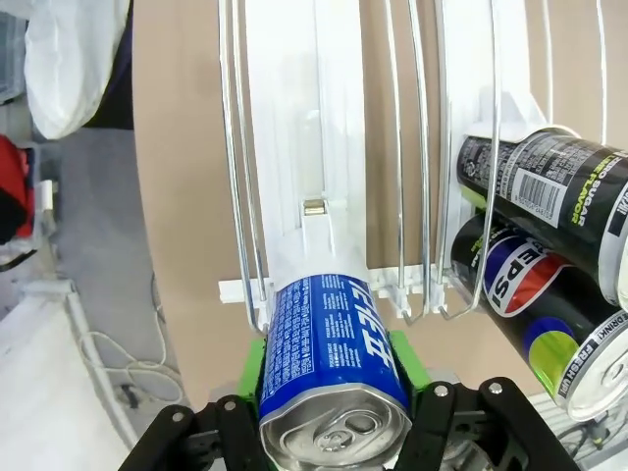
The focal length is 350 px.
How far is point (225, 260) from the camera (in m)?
0.232
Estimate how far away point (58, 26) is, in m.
0.434
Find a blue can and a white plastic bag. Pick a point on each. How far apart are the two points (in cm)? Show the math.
Blue can: pixel (335, 404), depth ≈ 9.9 cm
White plastic bag: pixel (73, 34), depth ≈ 44.8 cm
Gap across the image ≈ 64.6 cm
Depth gap = 44.8 - 9.9 = 34.9 cm
Straight-line distance = √(gap across the image² + depth gap²) = √(64.6² + 34.9²) = 73.4 cm
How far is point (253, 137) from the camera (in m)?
0.201
